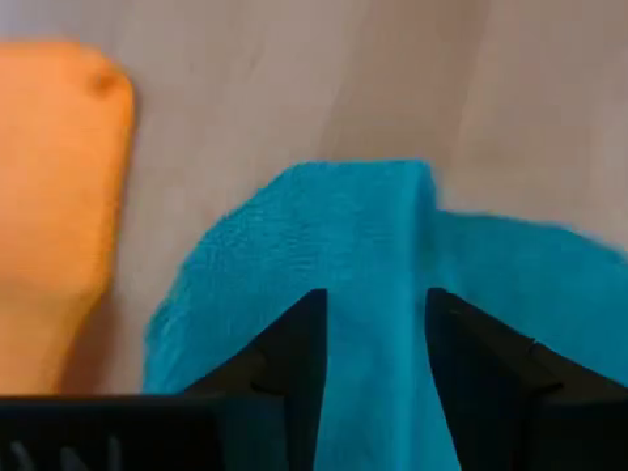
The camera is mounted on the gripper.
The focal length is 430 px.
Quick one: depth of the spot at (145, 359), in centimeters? Around 14 centimeters.
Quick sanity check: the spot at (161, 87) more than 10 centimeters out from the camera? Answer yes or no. Yes.
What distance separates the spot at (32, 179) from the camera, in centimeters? I'd estimate 16 centimeters.
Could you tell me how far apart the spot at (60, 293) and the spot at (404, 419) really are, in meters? Around 0.12 meters.
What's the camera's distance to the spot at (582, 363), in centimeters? About 12 centimeters.
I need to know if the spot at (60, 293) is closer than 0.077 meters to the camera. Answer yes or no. No.
